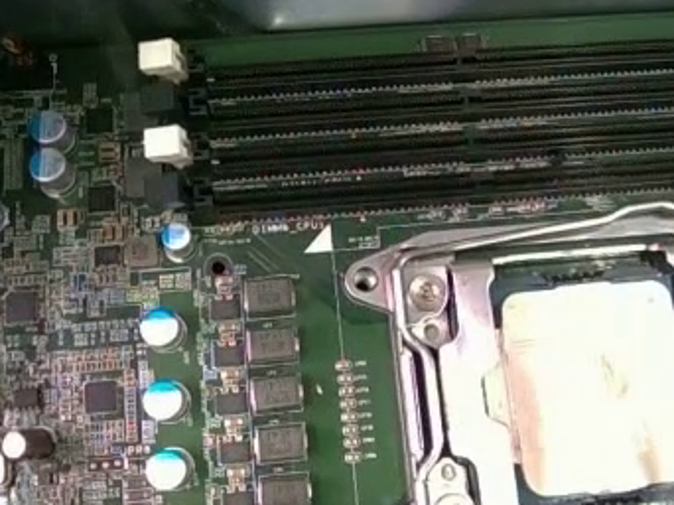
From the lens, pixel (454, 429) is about 16.3 cm away.
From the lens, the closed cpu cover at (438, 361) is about 16.8 cm away.
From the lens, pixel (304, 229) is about 17.7 cm away.
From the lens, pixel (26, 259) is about 17.2 cm away.
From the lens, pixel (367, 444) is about 16.7 cm away.
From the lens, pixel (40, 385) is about 16.6 cm away.
